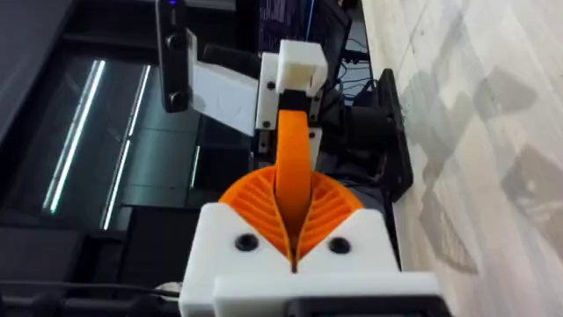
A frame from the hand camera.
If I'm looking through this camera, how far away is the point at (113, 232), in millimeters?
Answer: 2062mm
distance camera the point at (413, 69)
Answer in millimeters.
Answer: 421mm
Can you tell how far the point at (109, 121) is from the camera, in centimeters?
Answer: 299.0cm
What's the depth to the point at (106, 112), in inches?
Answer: 118.9in
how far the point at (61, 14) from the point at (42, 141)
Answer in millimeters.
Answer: 1221mm
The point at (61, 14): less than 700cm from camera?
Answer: Yep
